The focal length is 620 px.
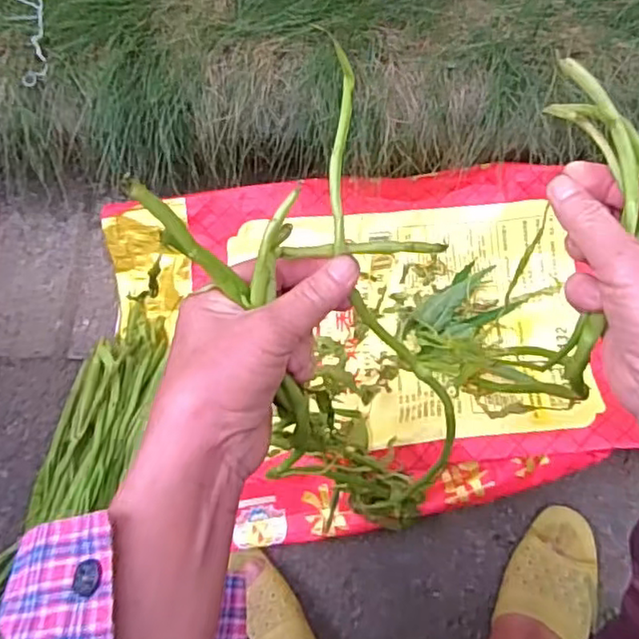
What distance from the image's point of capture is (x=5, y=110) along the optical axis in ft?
2.317

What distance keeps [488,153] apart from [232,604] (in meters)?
0.513

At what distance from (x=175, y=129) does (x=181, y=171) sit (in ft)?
0.176

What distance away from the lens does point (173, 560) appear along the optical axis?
11.16 inches

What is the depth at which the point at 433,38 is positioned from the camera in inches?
27.37

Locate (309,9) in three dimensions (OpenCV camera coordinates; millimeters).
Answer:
(-13, -379, 701)

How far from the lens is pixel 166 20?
2.324ft

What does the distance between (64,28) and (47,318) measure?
0.360 meters

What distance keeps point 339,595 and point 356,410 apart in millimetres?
195

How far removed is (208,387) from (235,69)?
0.496 meters

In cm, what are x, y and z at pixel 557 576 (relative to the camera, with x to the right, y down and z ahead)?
(25.2, 25.9, 69.8)

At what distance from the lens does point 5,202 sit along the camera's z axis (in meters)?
0.827

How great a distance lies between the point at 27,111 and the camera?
701 mm

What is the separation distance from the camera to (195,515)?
0.291m

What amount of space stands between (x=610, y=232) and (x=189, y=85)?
1.713 ft

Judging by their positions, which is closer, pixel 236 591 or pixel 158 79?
pixel 236 591

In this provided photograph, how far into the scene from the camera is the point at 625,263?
0.910ft

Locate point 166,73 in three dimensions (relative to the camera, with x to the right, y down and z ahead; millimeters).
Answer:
(-171, -278, 668)

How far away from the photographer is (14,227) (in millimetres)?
841
